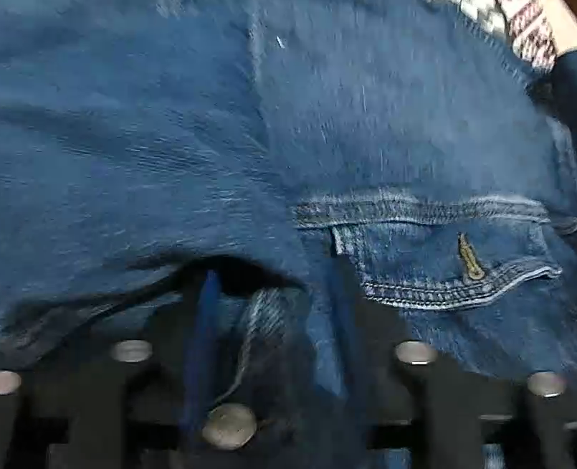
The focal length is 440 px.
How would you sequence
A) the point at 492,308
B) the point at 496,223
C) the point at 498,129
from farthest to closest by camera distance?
1. the point at 498,129
2. the point at 496,223
3. the point at 492,308

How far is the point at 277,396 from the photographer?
0.146 m

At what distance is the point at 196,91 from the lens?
0.576 ft

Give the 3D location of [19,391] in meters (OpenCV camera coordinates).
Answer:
(-0.047, 0.031, 0.065)

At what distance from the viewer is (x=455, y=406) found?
0.069m

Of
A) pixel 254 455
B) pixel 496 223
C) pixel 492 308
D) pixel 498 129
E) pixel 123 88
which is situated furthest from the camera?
pixel 498 129

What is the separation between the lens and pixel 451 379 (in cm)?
7.6

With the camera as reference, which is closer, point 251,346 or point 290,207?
point 251,346

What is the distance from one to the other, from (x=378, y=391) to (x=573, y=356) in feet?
0.524

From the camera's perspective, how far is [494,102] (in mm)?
254

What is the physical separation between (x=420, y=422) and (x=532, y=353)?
14.2 centimetres

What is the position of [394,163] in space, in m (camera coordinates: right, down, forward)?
(0.051, -0.033, 0.206)

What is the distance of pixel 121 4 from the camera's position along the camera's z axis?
17.2 centimetres

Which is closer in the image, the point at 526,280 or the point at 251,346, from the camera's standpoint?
the point at 251,346

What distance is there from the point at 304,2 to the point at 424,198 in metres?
0.119

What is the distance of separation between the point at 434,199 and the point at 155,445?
0.174 m

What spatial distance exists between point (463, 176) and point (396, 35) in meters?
0.092

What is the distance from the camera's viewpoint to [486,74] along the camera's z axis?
0.263m

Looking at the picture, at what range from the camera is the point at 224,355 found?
0.486 feet

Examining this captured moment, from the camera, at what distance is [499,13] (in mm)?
304

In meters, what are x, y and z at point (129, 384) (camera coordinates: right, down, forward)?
(-0.028, 0.028, 0.073)

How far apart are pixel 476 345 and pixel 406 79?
14.7 centimetres

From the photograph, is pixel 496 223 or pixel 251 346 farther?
pixel 496 223
